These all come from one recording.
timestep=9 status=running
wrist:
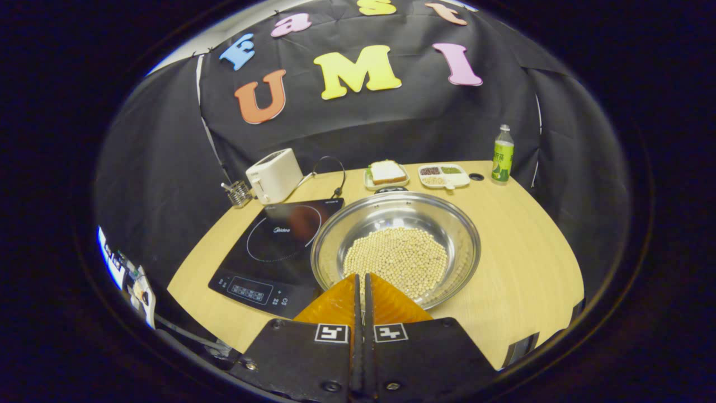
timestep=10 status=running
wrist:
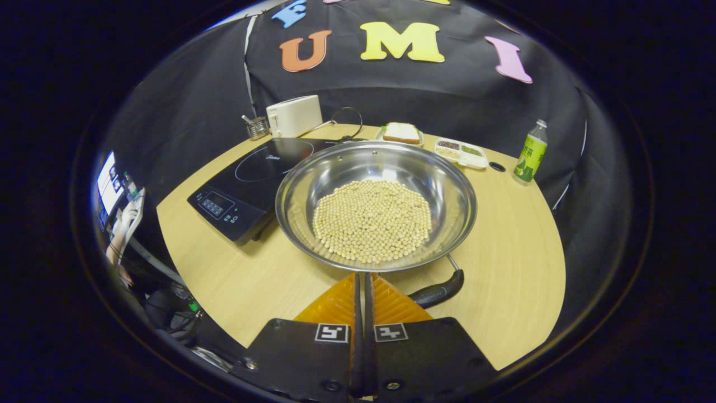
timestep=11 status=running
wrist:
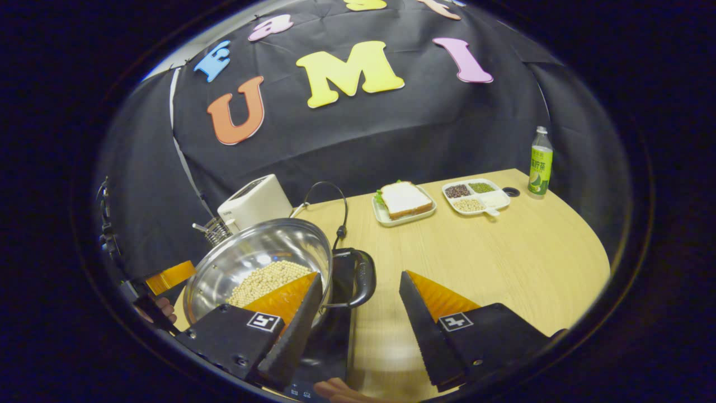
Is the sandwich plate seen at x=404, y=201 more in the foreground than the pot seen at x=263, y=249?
No
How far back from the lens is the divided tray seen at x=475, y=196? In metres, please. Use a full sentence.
Relative to the camera, the divided tray seen at x=475, y=196 sits at a depth of 0.385 m.
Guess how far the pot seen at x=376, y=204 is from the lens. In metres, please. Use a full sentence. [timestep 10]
The depth of the pot seen at x=376, y=204 is 0.290 m.
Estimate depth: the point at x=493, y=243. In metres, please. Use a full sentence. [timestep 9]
The distance between the lens and the point at x=493, y=243 is 0.293 m.
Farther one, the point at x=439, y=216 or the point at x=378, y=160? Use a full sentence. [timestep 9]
From the camera's viewpoint, the farther of the point at x=439, y=216 and the point at x=378, y=160 is the point at x=378, y=160.
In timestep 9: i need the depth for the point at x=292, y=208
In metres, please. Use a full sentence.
The photo places the point at x=292, y=208 at a depth of 0.469 m.
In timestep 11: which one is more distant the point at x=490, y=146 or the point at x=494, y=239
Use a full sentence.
Comparing the point at x=494, y=239 and the point at x=490, y=146, the more distant object is the point at x=490, y=146.
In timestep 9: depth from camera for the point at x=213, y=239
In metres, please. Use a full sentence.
The point at x=213, y=239 appears at a camera distance of 0.484 m.
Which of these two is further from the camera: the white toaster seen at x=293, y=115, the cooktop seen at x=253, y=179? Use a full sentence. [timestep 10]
Comparing the cooktop seen at x=253, y=179 and the white toaster seen at x=293, y=115, the more distant object is the white toaster.
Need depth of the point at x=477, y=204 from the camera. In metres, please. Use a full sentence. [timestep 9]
The distance between the lens and the point at x=477, y=204 is 0.405 m.
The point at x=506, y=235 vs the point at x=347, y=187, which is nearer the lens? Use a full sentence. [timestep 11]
Of the two, the point at x=506, y=235 and the point at x=347, y=187, the one nearest the camera is the point at x=506, y=235.
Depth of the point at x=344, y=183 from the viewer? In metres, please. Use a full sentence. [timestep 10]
Relative to the camera, the point at x=344, y=183 sits at a depth of 0.325 m.
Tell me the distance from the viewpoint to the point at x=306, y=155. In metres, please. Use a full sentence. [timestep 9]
The scene depth at the point at x=306, y=155 is 0.831 m.
